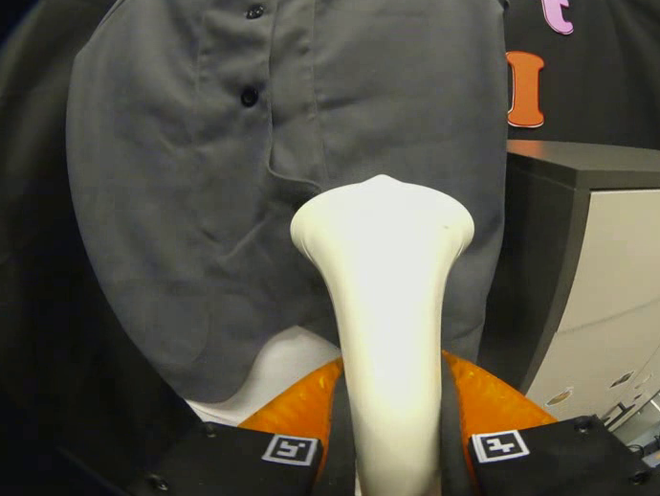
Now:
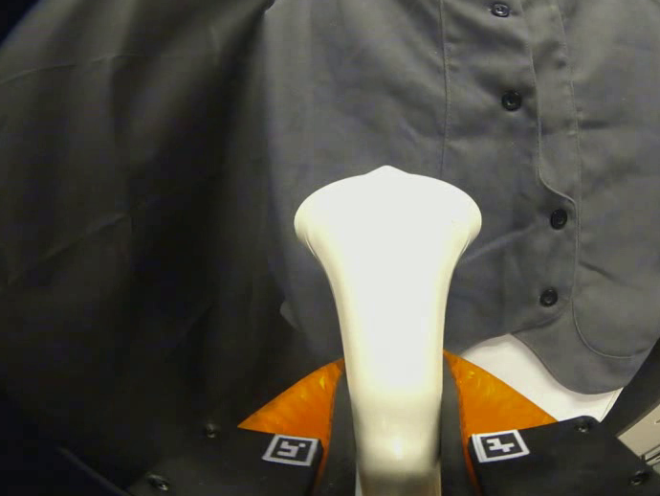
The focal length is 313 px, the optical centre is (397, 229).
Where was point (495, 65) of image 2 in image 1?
[237, 67]
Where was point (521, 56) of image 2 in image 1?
[260, 53]
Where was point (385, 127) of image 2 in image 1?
[149, 144]
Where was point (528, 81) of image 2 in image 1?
[261, 75]
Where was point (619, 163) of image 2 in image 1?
[370, 137]
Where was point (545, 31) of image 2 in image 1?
[294, 22]
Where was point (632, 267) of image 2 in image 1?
hidden
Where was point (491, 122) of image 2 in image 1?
[232, 121]
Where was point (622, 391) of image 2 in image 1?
hidden
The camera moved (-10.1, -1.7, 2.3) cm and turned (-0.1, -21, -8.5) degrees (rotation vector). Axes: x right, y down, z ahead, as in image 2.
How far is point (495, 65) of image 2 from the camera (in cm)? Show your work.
Same point in image 1: (237, 67)
Lens distortion: too large to triangulate
Estimated depth ≈ 20.0 cm
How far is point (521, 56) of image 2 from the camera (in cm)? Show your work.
Same point in image 1: (260, 53)
Lens distortion: too large to triangulate
Estimated depth ≈ 19.2 cm
